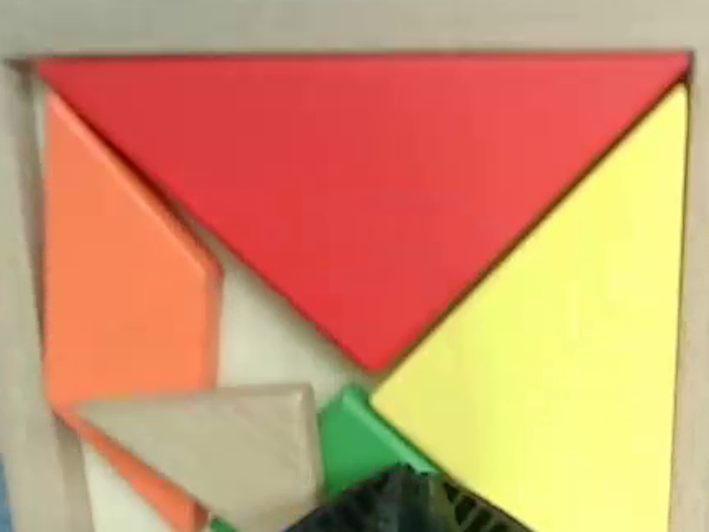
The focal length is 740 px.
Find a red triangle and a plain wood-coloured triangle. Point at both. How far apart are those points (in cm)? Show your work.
Red triangle: at (369, 182), depth ≈ 11.2 cm
Plain wood-coloured triangle: at (237, 447), depth ≈ 12.2 cm
Gap in the image plane ≈ 4.7 cm
Depth gap = 12.2 - 11.2 = 1.0 cm
Total distance = √(gap in the image plane² + depth gap²) = √(4.7² + 1.0²) = 4.8 cm
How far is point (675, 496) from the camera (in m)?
0.12
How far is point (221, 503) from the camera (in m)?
0.12
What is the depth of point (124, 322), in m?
0.12
